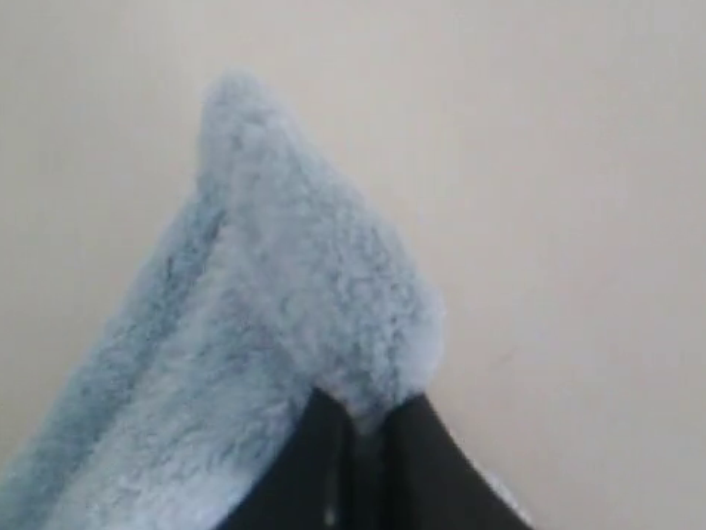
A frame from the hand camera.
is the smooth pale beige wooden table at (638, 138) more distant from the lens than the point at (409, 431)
yes
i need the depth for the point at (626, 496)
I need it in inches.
Depth: 6.1 in.
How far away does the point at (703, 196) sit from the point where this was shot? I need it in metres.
I'd estimate 0.171 m.
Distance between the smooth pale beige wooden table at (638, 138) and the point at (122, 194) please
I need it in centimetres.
roughly 12.7 cm
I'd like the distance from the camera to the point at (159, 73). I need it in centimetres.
19.1 cm, roughly.
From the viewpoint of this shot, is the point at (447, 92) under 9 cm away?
no
